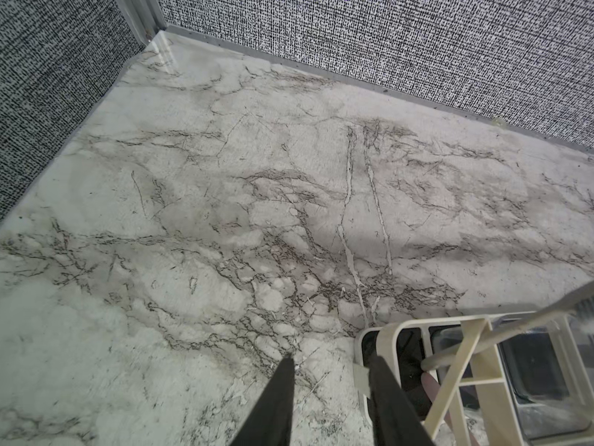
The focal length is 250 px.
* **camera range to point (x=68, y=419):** 228 millimetres
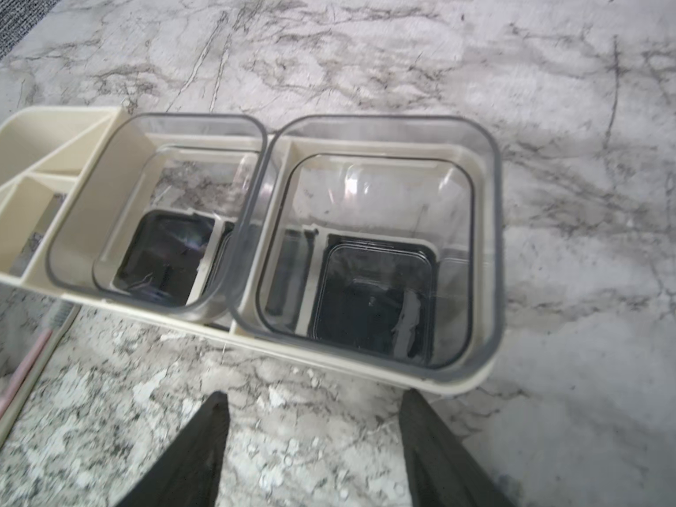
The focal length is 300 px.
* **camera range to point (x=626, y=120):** 225 millimetres
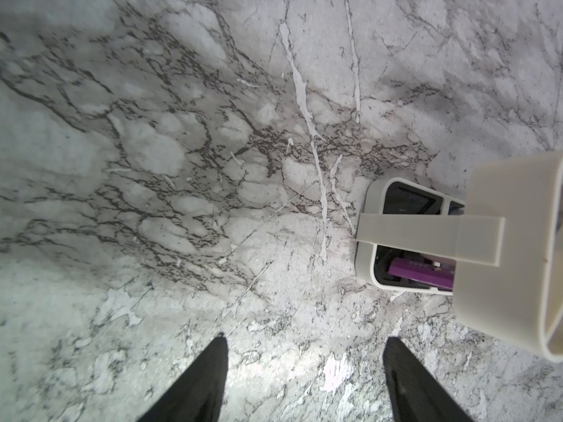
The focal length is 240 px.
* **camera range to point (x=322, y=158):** 169 millimetres
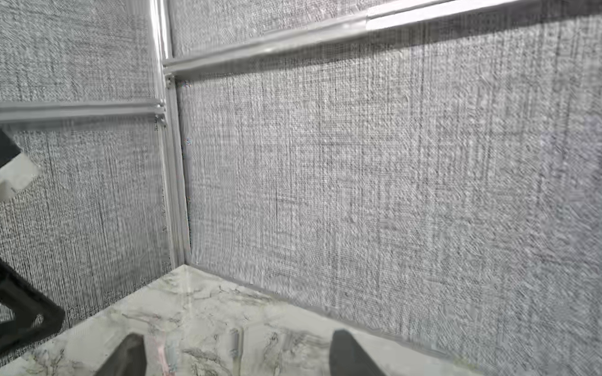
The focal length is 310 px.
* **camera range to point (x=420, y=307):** 542 millimetres
